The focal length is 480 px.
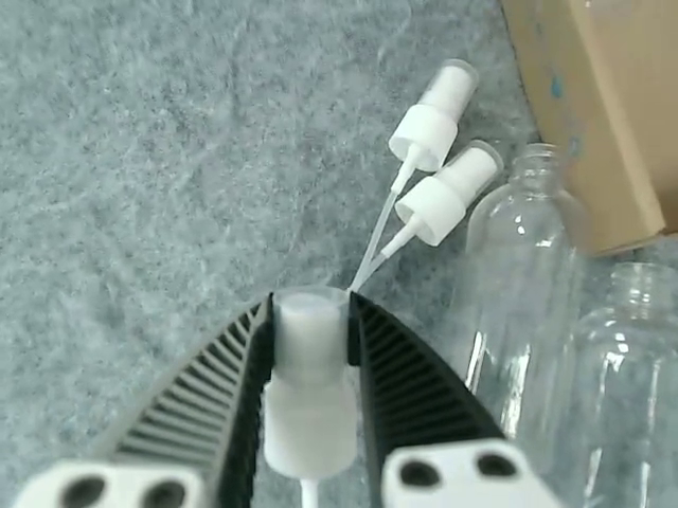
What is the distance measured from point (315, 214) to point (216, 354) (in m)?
0.095

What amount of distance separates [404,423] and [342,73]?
156 mm

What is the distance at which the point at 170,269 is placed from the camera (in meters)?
0.198

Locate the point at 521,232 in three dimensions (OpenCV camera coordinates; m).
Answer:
(0.069, -0.010, 0.180)

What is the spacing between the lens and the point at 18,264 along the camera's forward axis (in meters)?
0.206

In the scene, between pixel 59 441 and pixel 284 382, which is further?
pixel 59 441

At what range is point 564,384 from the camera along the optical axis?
0.568 feet

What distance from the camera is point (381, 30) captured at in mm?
202

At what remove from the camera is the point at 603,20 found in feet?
0.634

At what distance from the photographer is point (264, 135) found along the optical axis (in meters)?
0.201

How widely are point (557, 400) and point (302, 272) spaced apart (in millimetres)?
105

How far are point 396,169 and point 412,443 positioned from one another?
128 mm

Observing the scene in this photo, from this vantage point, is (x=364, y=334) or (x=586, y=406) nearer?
(x=364, y=334)

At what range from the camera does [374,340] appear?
115mm

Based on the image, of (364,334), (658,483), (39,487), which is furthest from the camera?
(658,483)

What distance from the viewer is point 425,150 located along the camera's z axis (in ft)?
0.583

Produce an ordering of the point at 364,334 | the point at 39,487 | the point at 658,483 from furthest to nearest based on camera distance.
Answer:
the point at 658,483 > the point at 364,334 > the point at 39,487

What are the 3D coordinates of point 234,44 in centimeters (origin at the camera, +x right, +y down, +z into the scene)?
(-4.5, -9.3, 20.9)

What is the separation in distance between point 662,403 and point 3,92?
0.995 feet

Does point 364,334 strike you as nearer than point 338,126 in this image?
Yes

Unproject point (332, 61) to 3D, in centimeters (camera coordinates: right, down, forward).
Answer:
(-0.3, -8.3, 20.2)

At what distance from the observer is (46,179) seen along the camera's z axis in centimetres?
21.0
